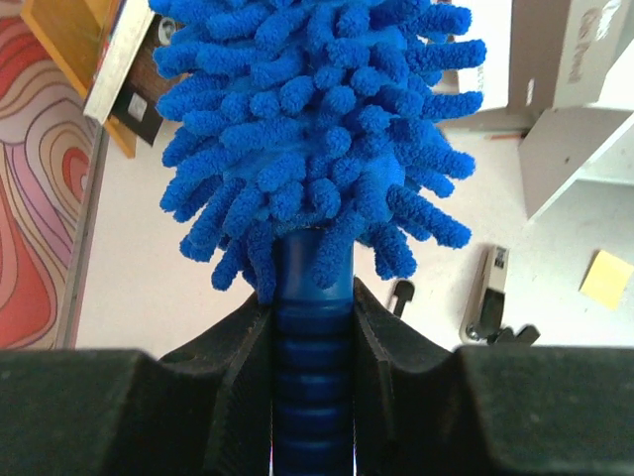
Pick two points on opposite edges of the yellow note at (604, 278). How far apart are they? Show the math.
Physical span: about 5.3 cm
Opposite edges: (590, 271), (624, 288)
Span in the image = sqrt((624 - 590)^2 + (288 - 271)^2) = 38 px
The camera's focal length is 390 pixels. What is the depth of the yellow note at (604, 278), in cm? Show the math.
Distance = focal length * physical span / span in the image = 390 * 5.3 / 38 = 54.4 cm
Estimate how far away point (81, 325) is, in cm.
55.1
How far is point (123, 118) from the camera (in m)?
0.549
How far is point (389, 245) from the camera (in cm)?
10.6
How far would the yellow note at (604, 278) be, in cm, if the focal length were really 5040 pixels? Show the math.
Distance = focal length * physical span / span in the image = 5040 * 5.3 / 38 = 702.9 cm
